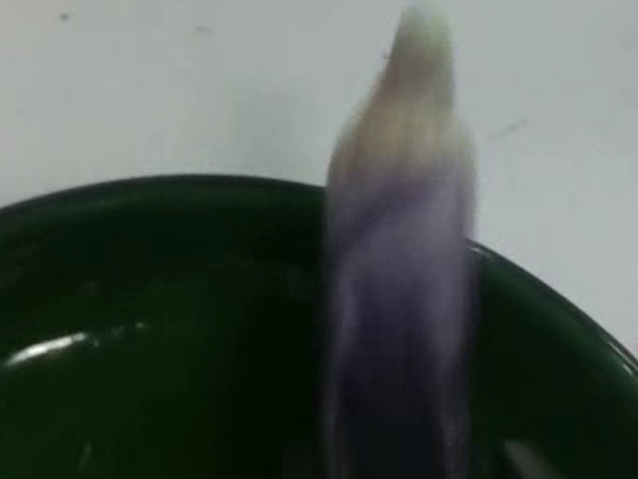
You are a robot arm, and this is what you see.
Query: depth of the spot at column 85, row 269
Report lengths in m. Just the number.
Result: 0.252
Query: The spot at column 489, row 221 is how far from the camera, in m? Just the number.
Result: 0.297
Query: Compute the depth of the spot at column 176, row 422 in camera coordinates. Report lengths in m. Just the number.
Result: 0.252
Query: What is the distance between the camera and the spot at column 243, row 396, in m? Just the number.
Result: 0.256
